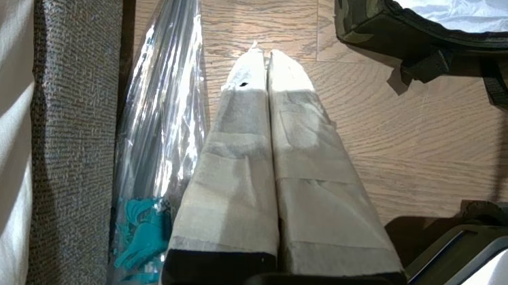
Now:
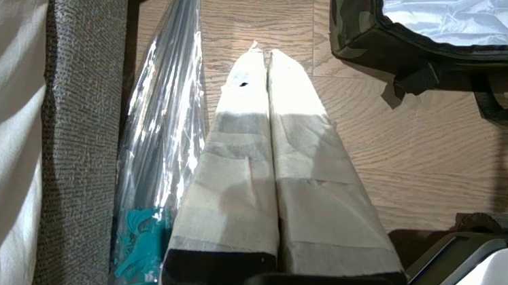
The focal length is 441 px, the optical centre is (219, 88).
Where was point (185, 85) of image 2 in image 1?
[185, 71]
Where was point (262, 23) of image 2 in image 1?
[264, 5]
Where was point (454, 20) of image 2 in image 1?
[465, 2]
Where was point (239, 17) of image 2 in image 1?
[240, 0]
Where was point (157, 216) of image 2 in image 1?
[156, 207]
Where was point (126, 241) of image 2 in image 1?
[125, 232]
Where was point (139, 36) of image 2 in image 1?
[136, 20]
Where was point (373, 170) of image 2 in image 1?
[378, 158]
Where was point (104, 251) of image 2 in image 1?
[102, 244]
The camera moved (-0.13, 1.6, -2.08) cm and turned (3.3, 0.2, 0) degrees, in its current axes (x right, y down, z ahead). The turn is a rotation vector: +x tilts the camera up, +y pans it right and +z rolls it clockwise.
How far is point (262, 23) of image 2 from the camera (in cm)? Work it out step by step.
Same point in image 1: (264, 5)
Lens distortion: small
Without the rotation = (264, 5) rotated by (-3.3, -0.2, 0) degrees = (262, 31)
Shift in y = 31 - 23 = 8 px, too small to triangulate
Depth ≈ 68.2 cm
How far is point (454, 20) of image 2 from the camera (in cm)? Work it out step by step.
Same point in image 1: (465, 2)
Lens distortion: small
Without the rotation = (465, 2) rotated by (-3.3, -0.2, 0) degrees = (461, 28)
Shift in y = 28 - 20 = 8 px, too small to triangulate
Depth ≈ 66.8 cm
